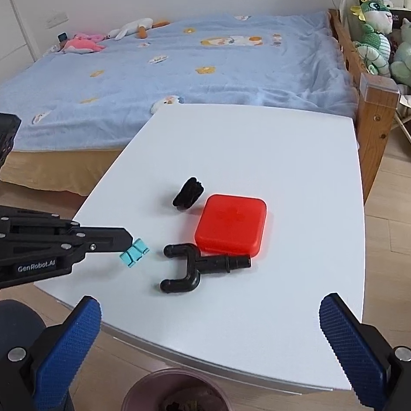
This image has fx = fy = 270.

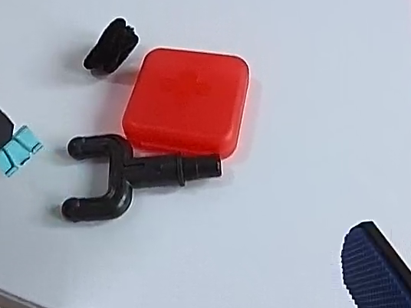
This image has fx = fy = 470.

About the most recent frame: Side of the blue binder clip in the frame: left.
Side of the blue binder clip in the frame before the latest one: left.
